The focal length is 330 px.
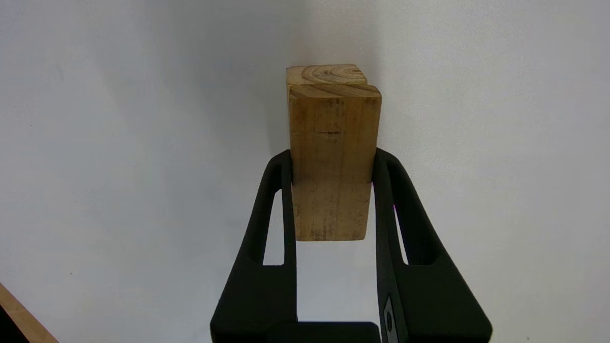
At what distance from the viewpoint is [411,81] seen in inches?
6.57

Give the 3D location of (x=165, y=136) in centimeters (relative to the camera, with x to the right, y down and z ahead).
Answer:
(-7.5, -1.9, 17.5)

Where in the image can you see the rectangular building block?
(332, 163)

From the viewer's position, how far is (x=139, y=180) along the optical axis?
185 mm

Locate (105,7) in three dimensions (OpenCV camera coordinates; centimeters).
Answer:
(-9.0, -7.4, 14.6)

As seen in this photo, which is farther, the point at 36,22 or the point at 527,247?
the point at 527,247

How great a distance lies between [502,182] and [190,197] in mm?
188

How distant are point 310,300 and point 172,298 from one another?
98 mm

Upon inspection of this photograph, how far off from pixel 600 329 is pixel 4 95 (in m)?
0.457

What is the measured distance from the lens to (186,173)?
0.606 ft

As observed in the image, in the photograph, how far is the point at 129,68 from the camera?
0.158m

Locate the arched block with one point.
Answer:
(327,74)

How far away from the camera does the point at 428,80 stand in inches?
6.58

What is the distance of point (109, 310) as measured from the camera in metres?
0.230

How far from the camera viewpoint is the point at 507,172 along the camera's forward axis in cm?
19.8

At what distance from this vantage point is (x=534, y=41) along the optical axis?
0.163 metres

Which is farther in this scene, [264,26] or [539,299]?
[539,299]

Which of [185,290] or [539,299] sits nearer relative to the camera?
[185,290]

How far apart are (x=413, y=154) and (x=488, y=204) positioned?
0.066 metres
